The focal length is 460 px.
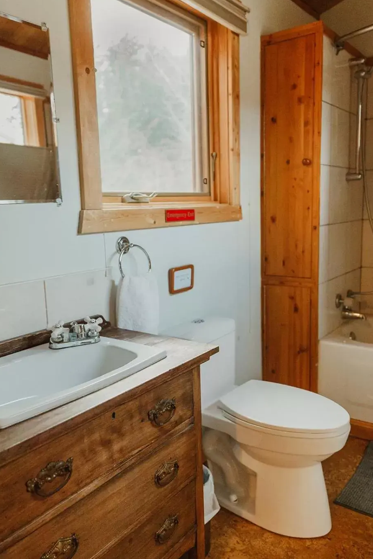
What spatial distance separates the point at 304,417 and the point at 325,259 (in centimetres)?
106

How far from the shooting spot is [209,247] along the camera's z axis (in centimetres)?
210

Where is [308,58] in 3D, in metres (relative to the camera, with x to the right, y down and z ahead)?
(0.58, -1.06, 2.25)

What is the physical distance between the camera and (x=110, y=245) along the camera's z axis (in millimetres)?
1647

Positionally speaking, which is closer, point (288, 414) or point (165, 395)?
point (165, 395)

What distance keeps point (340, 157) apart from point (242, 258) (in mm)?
806

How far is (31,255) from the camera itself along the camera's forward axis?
1397 mm

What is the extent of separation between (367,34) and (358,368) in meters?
1.95

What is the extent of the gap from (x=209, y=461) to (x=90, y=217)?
1107mm

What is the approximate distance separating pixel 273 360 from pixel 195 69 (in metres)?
1.54

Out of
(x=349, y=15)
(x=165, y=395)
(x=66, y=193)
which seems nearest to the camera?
(x=165, y=395)

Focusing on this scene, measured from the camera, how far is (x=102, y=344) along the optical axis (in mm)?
1395

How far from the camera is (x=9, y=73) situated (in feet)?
4.31

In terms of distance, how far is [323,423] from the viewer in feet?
5.27

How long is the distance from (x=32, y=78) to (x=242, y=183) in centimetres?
119

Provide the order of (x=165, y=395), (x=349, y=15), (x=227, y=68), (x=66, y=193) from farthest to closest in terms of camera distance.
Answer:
(x=349, y=15), (x=227, y=68), (x=66, y=193), (x=165, y=395)

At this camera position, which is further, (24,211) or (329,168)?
(329,168)

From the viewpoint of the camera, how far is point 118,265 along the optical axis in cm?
168

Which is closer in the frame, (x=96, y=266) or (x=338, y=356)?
(x=96, y=266)

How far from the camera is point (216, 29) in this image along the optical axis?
2.16 m

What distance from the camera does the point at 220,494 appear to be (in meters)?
1.91

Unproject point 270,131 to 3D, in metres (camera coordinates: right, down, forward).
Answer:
(0.43, -0.76, 2.40)

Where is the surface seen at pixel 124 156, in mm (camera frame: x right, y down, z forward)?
(-249, -493, 1870)
